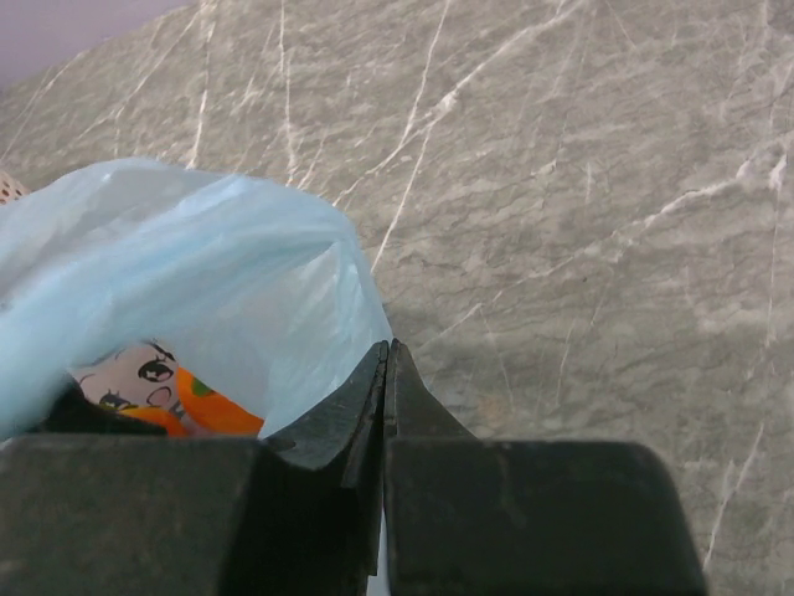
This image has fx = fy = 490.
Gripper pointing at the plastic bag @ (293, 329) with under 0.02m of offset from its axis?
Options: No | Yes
No
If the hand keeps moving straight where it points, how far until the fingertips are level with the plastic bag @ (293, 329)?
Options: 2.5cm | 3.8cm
3.8cm
